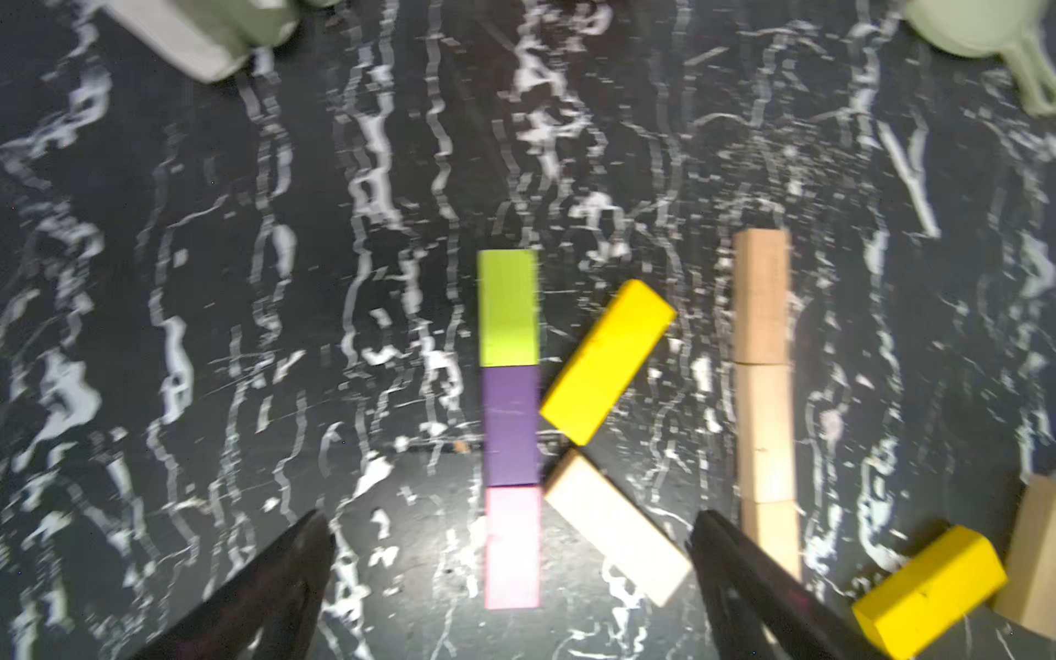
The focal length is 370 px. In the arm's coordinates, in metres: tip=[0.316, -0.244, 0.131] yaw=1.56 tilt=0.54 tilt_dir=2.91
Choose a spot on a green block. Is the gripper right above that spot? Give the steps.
Green block: at (504, 269)
Where the gripper would land: (492, 434)
Gap right in the picture: about 0.006 m
Gap up in the picture: about 0.084 m
Picture right, in the arm's axes = (cos(yaw), sin(yaw)) = (cos(1.56), sin(1.56)) = (0.011, 1.000)
Picture up, in the arm's axes = (-sin(yaw), cos(yaw)) = (-1.000, 0.011)
Move = gap right * picture right + gap up * picture up = 0.006 * (0.011, 1.000) + 0.084 * (-1.000, 0.011) = (-0.084, 0.007) m
Target = tip + move = (0.316, -0.244) + (-0.084, 0.007) = (0.232, -0.237) m
Length of the move = sqrt((-0.084)^2 + 0.007^2) = 0.084 m
Lined up (within 0.02 m)? 0.084 >= 0.02, so no
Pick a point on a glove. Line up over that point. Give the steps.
Glove: at (203, 35)
Where the gripper would land: (492, 434)
Gap right in the picture: about -0.154 m
Gap up in the picture: about 0.202 m
Picture right, in the arm's axes = (cos(yaw), sin(yaw)) = (cos(1.56), sin(1.56)) = (0.011, 1.000)
Picture up, in the arm's axes = (-sin(yaw), cos(yaw)) = (-1.000, 0.011)
Move = gap right * picture right + gap up * picture up = -0.154 * (0.011, 1.000) + 0.202 * (-1.000, 0.011) = (-0.204, -0.152) m
Target = tip + move = (0.316, -0.244) + (-0.204, -0.152) = (0.112, -0.396) m
Length of the move = sqrt((-0.204)^2 + (-0.152)^2) = 0.254 m
Lined up to begin with (within 0.02 m)? 0.254 >= 0.02, so no
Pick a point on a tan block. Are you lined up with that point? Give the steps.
Tan block: at (760, 246)
Where the gripper would land: (492, 434)
Gap right in the picture: about 0.160 m
Gap up in the picture: about 0.100 m
Picture right, in the arm's axes = (cos(yaw), sin(yaw)) = (cos(1.56), sin(1.56)) = (0.011, 1.000)
Picture up, in the arm's axes = (-sin(yaw), cos(yaw)) = (-1.000, 0.011)
Move = gap right * picture right + gap up * picture up = 0.160 * (0.011, 1.000) + 0.100 * (-1.000, 0.011) = (-0.098, 0.161) m
Target = tip + move = (0.316, -0.244) + (-0.098, 0.161) = (0.218, -0.083) m
Length of the move = sqrt((-0.098)^2 + 0.161^2) = 0.188 m
Lined up (within 0.02 m)? 0.188 >= 0.02, so no
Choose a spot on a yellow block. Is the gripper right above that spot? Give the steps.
Yellow block: at (595, 377)
Where the gripper would land: (492, 434)
Gap right in the picture: about 0.058 m
Gap up in the picture: about 0.029 m
Picture right, in the arm's axes = (cos(yaw), sin(yaw)) = (cos(1.56), sin(1.56)) = (0.011, 1.000)
Picture up, in the arm's axes = (-sin(yaw), cos(yaw)) = (-1.000, 0.011)
Move = gap right * picture right + gap up * picture up = 0.058 * (0.011, 1.000) + 0.029 * (-1.000, 0.011) = (-0.028, 0.058) m
Target = tip + move = (0.316, -0.244) + (-0.028, 0.058) = (0.288, -0.186) m
Length of the move = sqrt((-0.028)^2 + 0.058^2) = 0.064 m
Lined up (within 0.02 m)? 0.064 >= 0.02, so no
